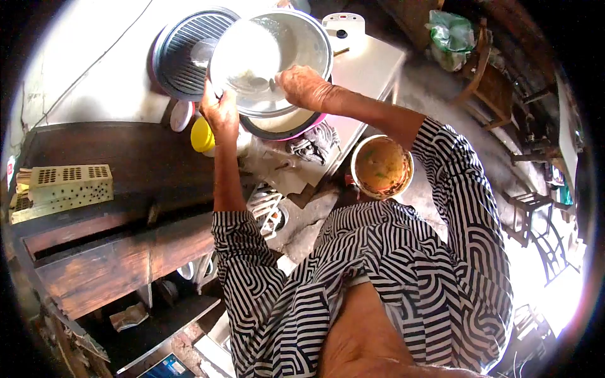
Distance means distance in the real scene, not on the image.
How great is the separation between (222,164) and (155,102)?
58.8cm

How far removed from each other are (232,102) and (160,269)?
51.3cm

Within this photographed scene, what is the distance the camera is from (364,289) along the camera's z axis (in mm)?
188

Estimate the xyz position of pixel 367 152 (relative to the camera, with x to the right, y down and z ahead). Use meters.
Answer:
(0.398, -0.236, 0.995)

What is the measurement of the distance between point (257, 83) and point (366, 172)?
0.805m

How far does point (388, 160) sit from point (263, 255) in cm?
92.5

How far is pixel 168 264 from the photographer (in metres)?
0.475

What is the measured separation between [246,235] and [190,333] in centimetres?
118.1

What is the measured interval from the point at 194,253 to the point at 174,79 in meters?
0.609

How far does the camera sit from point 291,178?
0.659 meters

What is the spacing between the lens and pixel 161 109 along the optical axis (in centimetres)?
59.6

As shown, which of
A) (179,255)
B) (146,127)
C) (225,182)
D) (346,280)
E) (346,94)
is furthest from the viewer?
(146,127)

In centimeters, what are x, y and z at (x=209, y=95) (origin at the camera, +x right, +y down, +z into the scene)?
(-13.0, -15.2, 24.6)

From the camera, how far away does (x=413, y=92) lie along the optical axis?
3.018 feet

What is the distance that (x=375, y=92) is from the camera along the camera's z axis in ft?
2.125

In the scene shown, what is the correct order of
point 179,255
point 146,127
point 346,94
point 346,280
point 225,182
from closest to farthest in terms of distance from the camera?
1. point 346,280
2. point 346,94
3. point 225,182
4. point 179,255
5. point 146,127

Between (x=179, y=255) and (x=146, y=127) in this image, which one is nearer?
(x=179, y=255)

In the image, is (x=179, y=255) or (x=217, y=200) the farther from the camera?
(x=179, y=255)

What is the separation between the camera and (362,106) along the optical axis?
0.775 feet

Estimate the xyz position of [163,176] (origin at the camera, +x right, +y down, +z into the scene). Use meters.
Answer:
(-0.344, -0.048, 0.418)

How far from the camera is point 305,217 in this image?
4.535 feet

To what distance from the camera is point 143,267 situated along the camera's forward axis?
366mm
